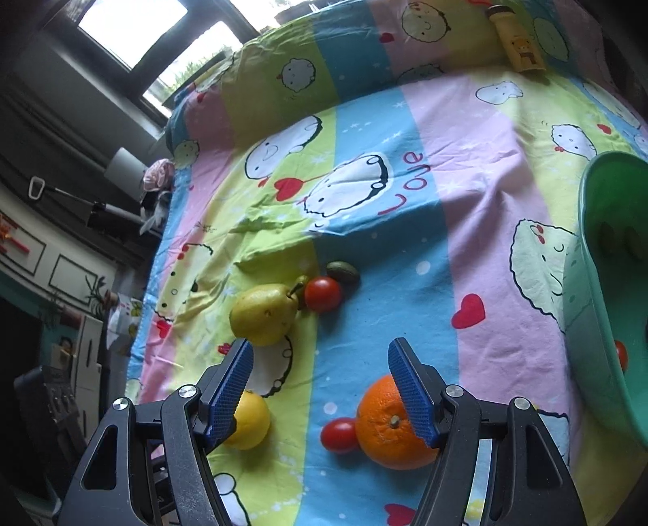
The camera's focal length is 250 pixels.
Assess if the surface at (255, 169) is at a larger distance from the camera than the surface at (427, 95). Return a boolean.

True

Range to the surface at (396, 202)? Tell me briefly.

About 0.199 meters.

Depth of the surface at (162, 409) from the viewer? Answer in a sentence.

Its depth is about 0.060 meters.

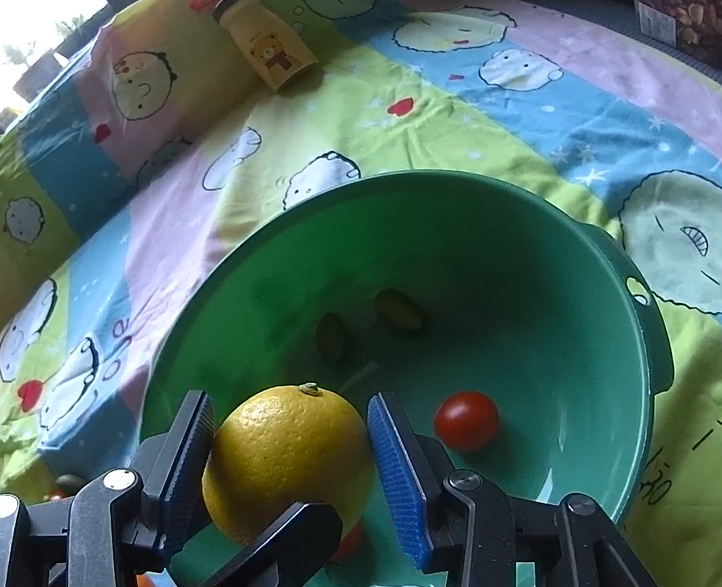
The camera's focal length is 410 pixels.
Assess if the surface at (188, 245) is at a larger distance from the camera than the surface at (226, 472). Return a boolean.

True

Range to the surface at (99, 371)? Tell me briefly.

About 0.297 meters.

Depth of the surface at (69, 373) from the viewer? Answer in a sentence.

Its depth is about 0.310 meters.

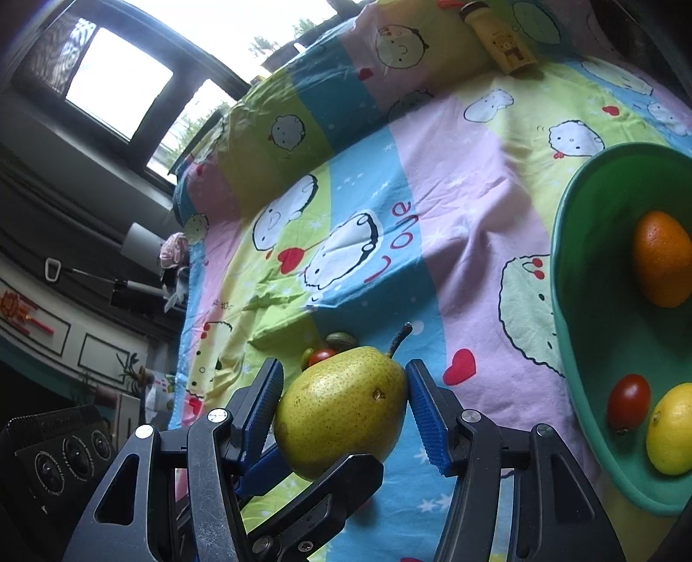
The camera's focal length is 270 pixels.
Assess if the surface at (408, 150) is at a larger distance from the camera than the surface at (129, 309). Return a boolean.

False

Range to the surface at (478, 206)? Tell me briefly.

About 0.184 meters.

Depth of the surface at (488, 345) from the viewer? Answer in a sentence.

Its depth is about 0.152 meters.

